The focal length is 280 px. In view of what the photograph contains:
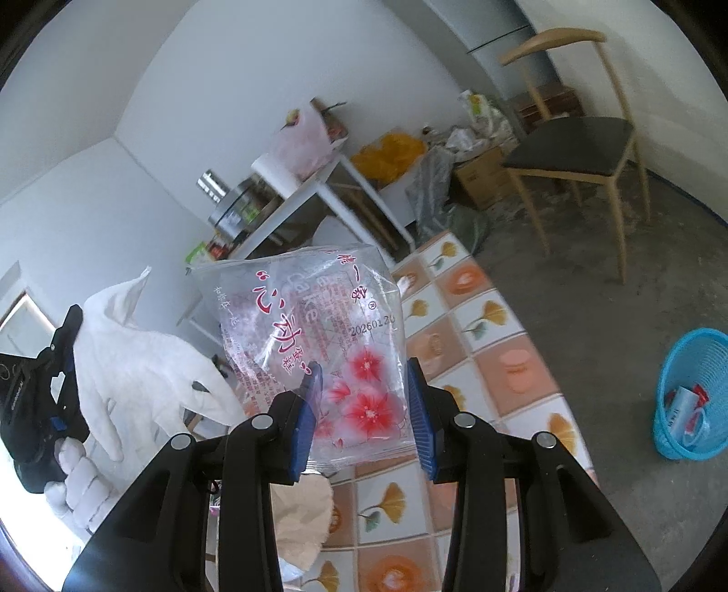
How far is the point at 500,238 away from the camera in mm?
1158

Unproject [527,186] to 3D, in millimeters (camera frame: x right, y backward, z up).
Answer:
(896, -1222, 614)

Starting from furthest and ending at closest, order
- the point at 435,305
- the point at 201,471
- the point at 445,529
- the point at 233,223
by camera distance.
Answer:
the point at 233,223
the point at 435,305
the point at 445,529
the point at 201,471

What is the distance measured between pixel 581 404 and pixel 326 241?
1495 millimetres

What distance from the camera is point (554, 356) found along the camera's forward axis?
2.201 feet

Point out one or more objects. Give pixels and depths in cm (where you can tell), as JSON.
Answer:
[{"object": "clear plastic cake wrapper", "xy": [310, 328]}, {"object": "blue basket", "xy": [692, 392]}, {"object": "wooden chair", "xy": [578, 150], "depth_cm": 50.4}]

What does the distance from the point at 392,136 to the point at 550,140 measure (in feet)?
3.904

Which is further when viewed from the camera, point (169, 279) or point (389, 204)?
point (169, 279)

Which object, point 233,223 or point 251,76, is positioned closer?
point 233,223

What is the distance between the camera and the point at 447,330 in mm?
396

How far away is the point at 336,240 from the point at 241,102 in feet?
5.019

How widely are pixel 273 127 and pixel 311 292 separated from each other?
234.3 centimetres

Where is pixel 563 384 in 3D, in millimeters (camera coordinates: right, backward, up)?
(557, -600, -229)

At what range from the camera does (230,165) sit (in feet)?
6.858

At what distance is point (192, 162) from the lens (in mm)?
2060

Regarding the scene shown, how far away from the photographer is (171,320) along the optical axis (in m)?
1.859

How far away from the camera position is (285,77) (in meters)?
1.595

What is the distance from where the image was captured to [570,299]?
0.729 m
